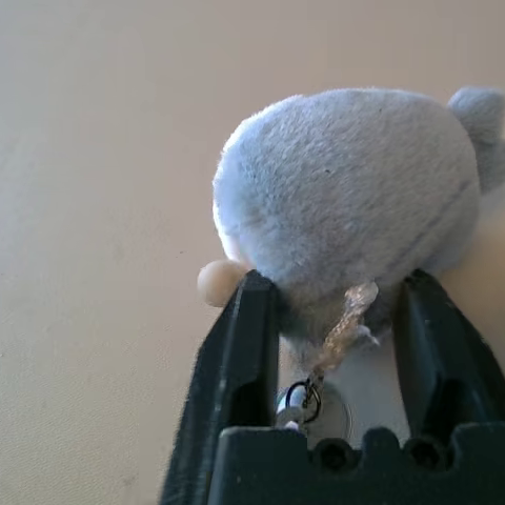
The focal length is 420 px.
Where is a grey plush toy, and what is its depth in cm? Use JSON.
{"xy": [344, 190], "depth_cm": 10.2}
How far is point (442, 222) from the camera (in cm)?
10.7
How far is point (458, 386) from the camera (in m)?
0.07
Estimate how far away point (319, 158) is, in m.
0.10
